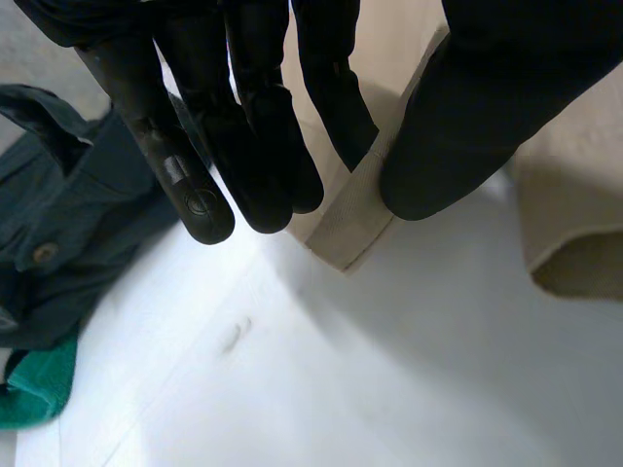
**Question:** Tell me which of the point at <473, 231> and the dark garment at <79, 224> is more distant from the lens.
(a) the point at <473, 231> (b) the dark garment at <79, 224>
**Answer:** b

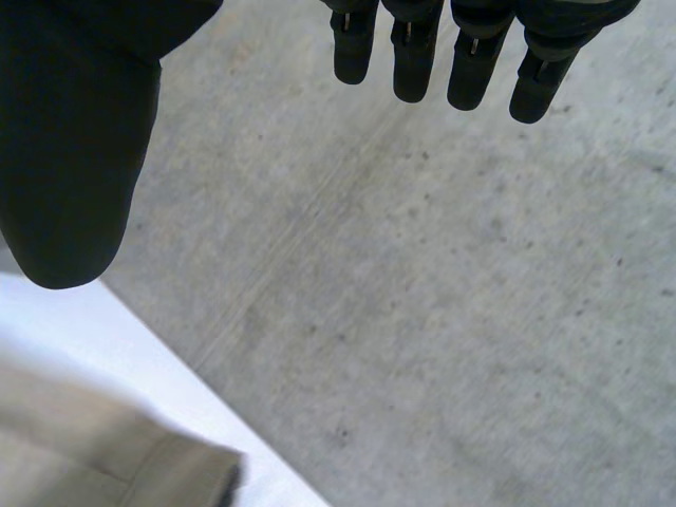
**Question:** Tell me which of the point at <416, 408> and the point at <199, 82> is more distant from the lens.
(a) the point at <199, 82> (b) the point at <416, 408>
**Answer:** a

